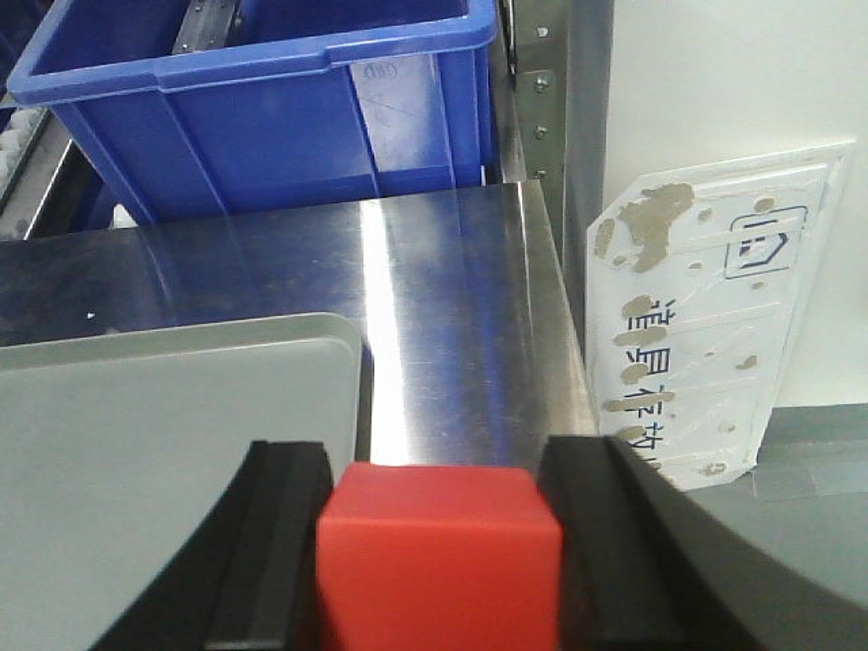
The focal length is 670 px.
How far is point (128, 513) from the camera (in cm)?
37.7
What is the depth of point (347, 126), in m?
0.52
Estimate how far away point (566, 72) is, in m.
0.64
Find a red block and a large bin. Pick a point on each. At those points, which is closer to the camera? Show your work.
Red block: pixel (438, 559), depth ≈ 9.0 cm
Large bin: pixel (342, 101), depth ≈ 50.4 cm
Depths: 9.0 < 50.4
Closer: red block
